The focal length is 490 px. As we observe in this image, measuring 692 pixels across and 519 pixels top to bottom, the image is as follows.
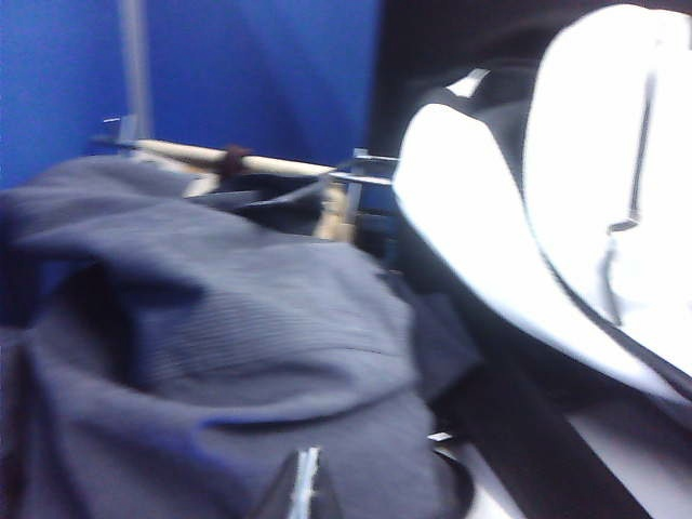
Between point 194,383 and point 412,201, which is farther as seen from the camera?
point 412,201

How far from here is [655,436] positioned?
0.358 meters

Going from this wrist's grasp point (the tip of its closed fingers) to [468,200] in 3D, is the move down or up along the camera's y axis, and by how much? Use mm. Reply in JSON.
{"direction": "up", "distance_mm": 71}

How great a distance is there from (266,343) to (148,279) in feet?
0.177

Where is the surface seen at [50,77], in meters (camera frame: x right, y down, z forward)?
(-0.207, -0.125, 0.335)

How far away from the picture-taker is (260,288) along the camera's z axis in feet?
0.646

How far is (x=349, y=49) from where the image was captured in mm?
559

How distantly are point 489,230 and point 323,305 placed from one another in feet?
0.351

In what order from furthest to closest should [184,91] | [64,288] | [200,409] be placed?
[184,91]
[64,288]
[200,409]

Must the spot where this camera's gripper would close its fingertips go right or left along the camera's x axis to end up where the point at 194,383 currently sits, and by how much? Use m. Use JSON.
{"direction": "left", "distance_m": 0.047}

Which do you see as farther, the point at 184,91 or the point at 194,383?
the point at 184,91

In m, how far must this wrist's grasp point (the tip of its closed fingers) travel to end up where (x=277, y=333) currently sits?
0.090

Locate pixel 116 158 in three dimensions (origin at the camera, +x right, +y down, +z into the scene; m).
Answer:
(-0.153, -0.066, 0.316)

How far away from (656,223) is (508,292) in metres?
0.084

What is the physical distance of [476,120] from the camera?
0.311 meters

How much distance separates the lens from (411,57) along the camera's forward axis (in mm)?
421

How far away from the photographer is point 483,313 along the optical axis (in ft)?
1.087

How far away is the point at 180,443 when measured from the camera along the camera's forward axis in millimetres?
158

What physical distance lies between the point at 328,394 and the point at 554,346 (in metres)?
0.149

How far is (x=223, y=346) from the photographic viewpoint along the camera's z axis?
6.94 inches

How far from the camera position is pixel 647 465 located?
332 mm

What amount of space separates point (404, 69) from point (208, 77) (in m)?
0.248

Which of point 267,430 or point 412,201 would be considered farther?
point 412,201

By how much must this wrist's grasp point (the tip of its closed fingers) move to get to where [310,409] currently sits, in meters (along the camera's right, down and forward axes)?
(-0.006, 0.014, 0.077)

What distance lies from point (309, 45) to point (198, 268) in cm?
43.5

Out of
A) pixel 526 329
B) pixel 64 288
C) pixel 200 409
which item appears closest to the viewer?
pixel 200 409

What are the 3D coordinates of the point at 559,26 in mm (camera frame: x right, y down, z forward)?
(173, -199, 419)
